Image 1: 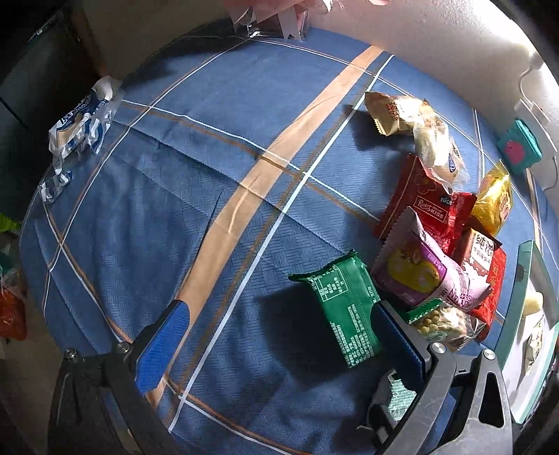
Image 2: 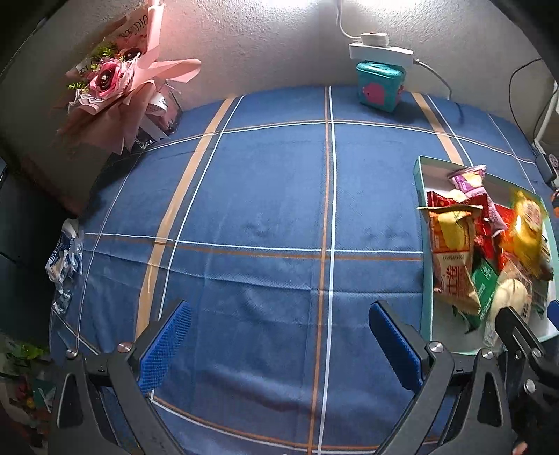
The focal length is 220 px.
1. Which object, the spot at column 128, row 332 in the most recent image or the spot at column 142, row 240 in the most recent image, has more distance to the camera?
The spot at column 142, row 240 in the most recent image.
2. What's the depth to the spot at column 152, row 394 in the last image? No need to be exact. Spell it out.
Eighteen centimetres.
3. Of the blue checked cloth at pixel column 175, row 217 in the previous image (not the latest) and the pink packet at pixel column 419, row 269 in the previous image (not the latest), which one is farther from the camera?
The blue checked cloth.
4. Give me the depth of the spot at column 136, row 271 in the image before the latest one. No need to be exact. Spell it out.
Fifteen centimetres.
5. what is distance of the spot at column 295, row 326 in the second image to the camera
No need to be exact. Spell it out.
Nineteen centimetres.
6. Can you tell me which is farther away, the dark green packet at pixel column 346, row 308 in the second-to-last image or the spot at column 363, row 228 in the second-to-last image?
The spot at column 363, row 228 in the second-to-last image.
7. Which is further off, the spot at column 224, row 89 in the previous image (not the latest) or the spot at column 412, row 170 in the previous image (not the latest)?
The spot at column 224, row 89 in the previous image (not the latest).
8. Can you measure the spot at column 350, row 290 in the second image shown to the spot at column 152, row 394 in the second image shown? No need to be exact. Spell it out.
Twenty-seven centimetres.
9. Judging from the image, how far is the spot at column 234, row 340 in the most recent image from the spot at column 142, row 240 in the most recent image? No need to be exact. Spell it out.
Twenty-one centimetres.
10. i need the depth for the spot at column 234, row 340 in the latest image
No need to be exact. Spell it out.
Twenty centimetres.
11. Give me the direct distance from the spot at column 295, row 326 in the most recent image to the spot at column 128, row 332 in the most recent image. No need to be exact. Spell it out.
Twenty-three centimetres.
